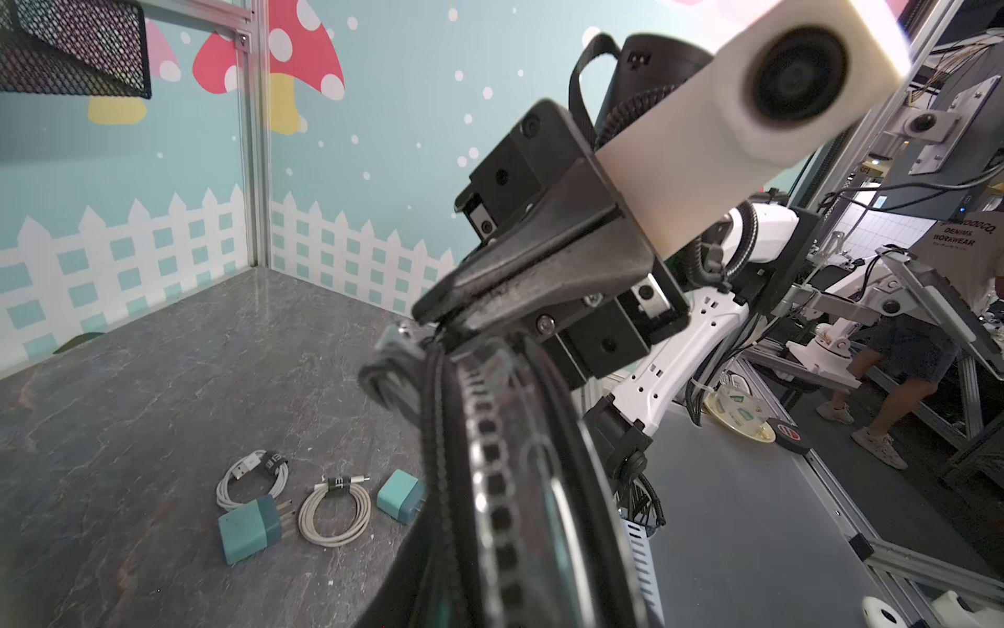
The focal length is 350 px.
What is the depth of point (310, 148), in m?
0.708
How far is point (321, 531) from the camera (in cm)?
38.4
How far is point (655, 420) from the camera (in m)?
0.431
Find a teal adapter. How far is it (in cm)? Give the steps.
Position in the image: (255, 524)
Opposite edges: (245, 503), (266, 547)
Apparent size = √((266 − 245)² + (547 − 503)²) = 49 px
True size ≈ 4.6 cm
Distance = focal length × true size ÷ apparent size = 350 × 4.6 ÷ 49 = 32.9 cm
